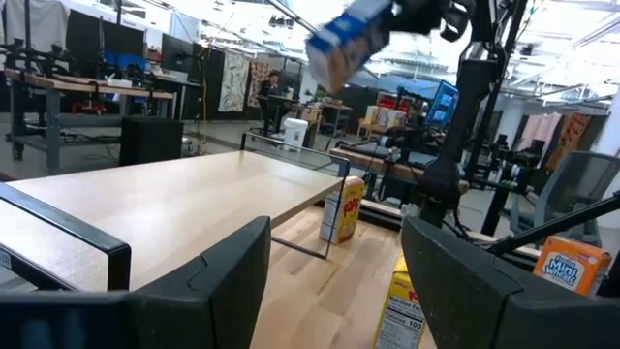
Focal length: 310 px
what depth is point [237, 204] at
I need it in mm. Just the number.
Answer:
320
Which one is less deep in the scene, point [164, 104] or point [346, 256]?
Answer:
point [346, 256]
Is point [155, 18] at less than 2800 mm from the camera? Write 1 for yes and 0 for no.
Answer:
0
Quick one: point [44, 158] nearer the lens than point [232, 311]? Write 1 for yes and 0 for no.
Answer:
0
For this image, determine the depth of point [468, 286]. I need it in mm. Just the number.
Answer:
69
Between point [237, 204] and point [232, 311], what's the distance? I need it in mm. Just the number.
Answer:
257
